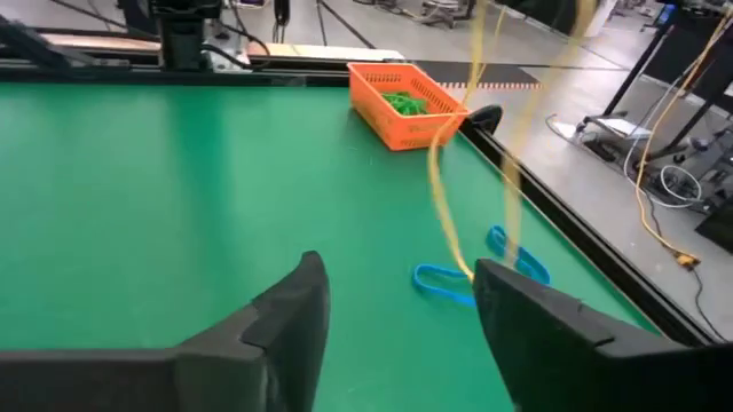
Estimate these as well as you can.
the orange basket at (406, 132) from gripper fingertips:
36.0 centimeters.
